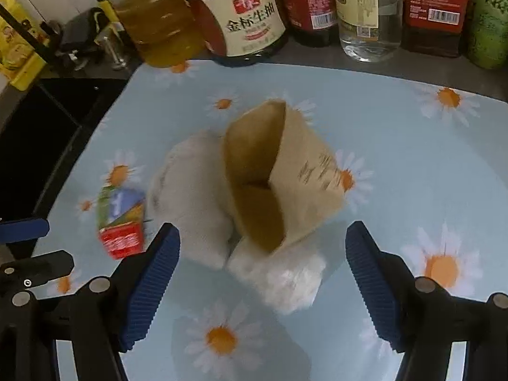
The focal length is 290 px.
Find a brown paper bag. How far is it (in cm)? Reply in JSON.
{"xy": [283, 173], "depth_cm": 15.3}
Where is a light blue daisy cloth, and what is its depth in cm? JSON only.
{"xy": [485, 205], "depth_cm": 16.9}
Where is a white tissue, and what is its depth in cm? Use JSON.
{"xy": [185, 192], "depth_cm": 19.4}
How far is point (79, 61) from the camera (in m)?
0.471
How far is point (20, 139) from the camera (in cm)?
51.9
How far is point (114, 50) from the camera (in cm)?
37.4
